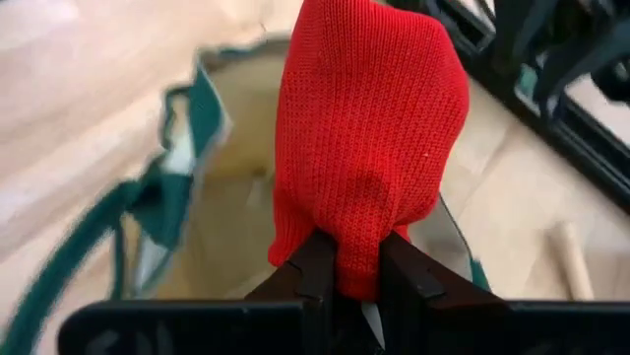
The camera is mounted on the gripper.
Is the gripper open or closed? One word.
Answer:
Closed
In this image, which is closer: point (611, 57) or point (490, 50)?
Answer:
point (611, 57)
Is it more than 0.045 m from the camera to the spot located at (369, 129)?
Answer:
yes
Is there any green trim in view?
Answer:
Yes, there is dark green trim on the container in the background.
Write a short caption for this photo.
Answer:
Gripper pinching a red knitted item
